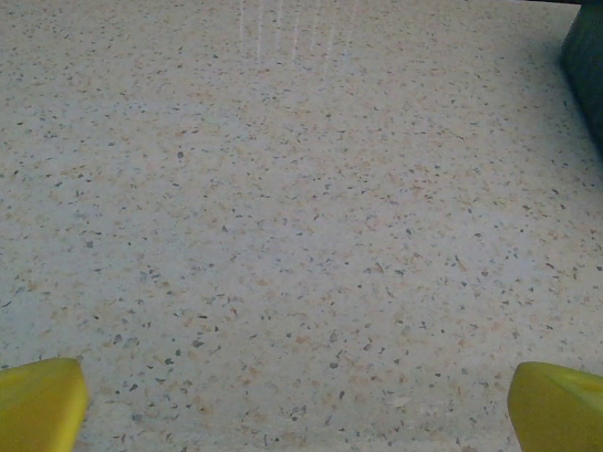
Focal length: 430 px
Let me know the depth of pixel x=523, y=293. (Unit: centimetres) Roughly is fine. Around 20 cm
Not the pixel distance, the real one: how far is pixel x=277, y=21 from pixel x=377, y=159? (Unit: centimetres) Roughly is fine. Around 17 cm
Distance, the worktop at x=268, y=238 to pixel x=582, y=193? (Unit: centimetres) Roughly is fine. Around 18 cm
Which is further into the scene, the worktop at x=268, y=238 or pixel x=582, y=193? Pixel x=582, y=193
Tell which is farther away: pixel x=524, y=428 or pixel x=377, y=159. Pixel x=377, y=159
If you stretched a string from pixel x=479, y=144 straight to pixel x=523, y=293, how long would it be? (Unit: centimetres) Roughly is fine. Around 10 cm
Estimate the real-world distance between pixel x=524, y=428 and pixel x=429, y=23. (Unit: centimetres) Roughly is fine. Around 36 cm
